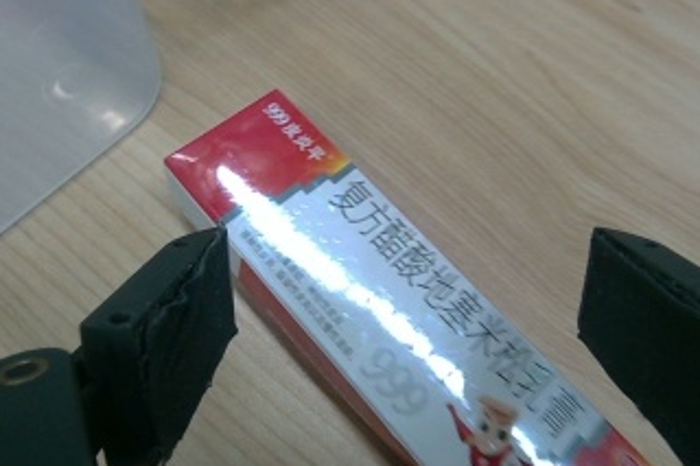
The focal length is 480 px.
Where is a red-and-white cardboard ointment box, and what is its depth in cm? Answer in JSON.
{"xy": [434, 366], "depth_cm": 11.3}
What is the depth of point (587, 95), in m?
0.18
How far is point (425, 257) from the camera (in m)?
0.12
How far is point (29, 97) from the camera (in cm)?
15.6
